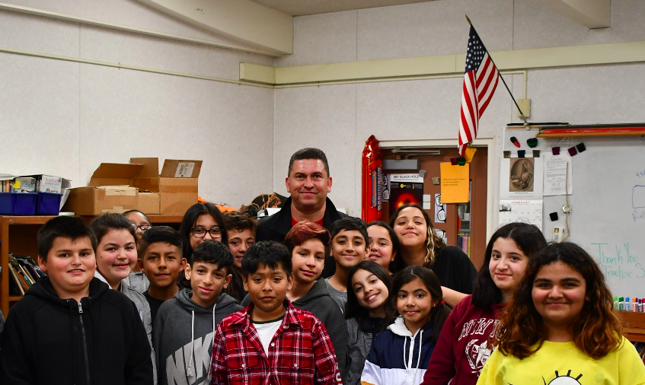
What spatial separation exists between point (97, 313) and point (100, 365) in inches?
6.7

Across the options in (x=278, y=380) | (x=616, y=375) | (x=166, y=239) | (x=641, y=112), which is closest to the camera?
(x=616, y=375)

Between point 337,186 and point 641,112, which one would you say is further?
point 337,186

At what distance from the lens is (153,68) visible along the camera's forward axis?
6.04 meters

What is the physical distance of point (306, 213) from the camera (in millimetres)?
3336

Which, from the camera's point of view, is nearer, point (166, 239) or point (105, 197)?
point (166, 239)

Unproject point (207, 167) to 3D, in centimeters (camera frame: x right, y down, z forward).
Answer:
(-110, -24, 646)

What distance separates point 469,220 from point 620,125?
5.20ft

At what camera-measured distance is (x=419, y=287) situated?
8.52 feet

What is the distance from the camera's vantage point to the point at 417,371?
2.50 meters

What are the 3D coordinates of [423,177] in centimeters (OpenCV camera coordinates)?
(99, -15, 664)

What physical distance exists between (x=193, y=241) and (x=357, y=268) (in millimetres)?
844

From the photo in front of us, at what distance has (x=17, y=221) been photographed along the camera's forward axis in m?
4.43

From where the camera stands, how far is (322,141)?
6.91 meters

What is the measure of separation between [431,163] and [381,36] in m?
1.35

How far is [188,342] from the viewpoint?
2.62 meters

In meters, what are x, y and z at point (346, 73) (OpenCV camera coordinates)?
(0.24, -1.20, 6.75)

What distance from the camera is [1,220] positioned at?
14.4 ft

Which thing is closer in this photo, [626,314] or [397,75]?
[626,314]

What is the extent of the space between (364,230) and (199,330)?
0.83 metres

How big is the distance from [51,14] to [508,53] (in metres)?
3.85

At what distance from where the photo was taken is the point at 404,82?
256 inches

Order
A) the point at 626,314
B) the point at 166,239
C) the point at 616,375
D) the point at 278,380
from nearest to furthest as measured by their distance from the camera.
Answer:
the point at 616,375 < the point at 278,380 < the point at 166,239 < the point at 626,314
